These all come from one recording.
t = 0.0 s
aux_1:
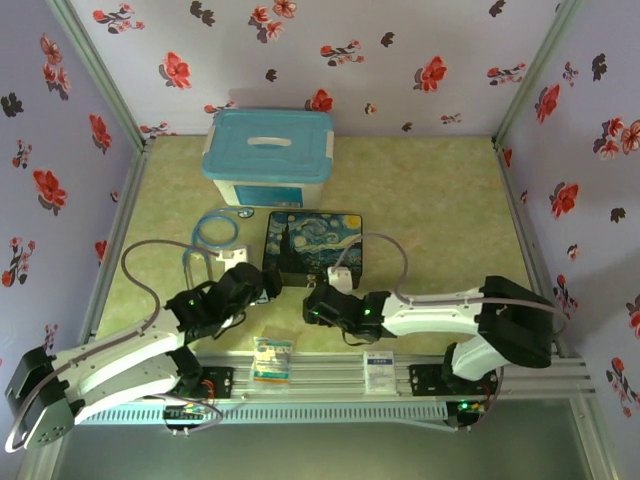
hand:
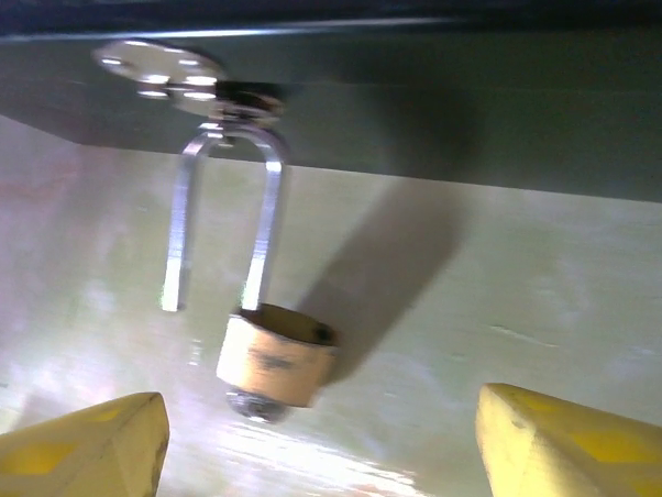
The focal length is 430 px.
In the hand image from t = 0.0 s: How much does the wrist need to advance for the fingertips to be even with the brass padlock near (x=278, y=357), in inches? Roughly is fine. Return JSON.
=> {"value_in": 1}
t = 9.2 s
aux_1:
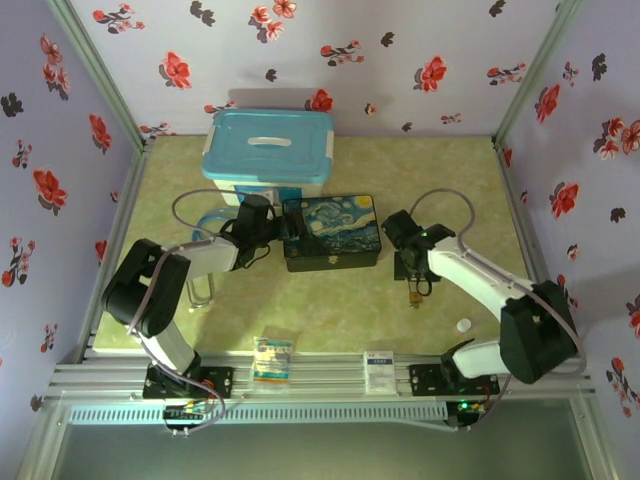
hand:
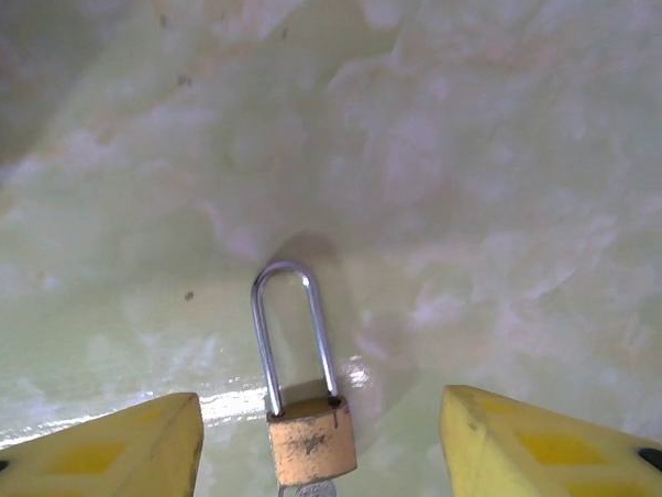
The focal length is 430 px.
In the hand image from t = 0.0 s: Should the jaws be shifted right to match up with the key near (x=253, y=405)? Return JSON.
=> {"value": false}
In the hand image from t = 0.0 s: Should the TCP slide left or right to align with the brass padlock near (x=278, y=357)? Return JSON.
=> {"value": "left"}
